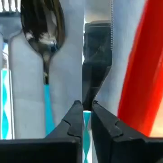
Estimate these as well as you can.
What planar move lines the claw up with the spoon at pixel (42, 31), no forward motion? 4 cm left, 5 cm up
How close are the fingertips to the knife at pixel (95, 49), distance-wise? approx. 4 cm
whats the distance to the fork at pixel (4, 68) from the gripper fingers approx. 8 cm
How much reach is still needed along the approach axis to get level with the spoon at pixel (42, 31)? approx. 3 cm
